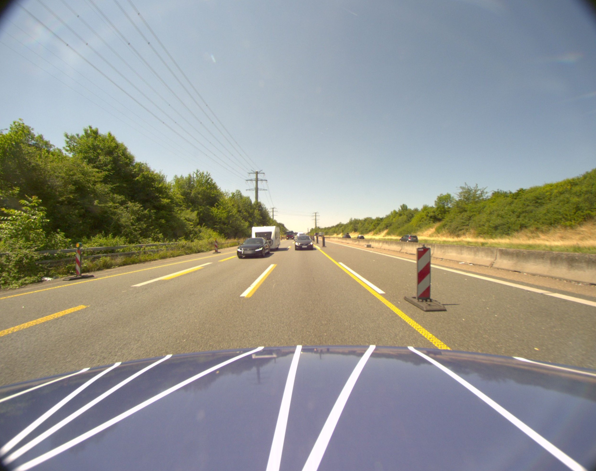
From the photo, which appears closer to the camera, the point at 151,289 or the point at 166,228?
the point at 151,289

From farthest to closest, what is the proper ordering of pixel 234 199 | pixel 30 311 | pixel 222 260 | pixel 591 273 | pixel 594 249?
pixel 234 199, pixel 594 249, pixel 222 260, pixel 591 273, pixel 30 311

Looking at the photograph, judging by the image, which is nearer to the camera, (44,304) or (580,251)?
(44,304)

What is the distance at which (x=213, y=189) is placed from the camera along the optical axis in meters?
45.1

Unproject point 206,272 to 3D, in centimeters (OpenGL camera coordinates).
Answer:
(-427, -175, -1012)

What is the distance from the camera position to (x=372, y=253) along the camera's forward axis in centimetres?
1672

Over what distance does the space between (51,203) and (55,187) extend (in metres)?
1.78

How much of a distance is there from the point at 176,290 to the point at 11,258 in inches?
288

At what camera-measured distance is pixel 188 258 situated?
17427mm

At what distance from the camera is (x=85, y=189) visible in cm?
1610

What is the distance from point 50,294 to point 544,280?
1560cm

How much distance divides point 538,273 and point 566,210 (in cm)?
2959

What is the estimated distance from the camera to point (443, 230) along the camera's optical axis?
4482 cm

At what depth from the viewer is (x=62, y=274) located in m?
9.78

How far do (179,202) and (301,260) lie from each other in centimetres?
2759

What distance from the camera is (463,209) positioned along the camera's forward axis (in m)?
43.4

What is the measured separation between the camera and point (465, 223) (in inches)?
1545

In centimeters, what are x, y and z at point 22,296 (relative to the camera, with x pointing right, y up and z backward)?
(-873, -193, -690)

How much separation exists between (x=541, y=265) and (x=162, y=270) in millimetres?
15705

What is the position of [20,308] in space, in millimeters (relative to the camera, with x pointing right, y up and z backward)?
(-7122, -1881, -5583)

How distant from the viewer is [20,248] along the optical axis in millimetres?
9155

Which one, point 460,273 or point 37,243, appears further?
point 37,243

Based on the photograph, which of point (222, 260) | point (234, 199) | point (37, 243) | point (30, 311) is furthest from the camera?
point (234, 199)
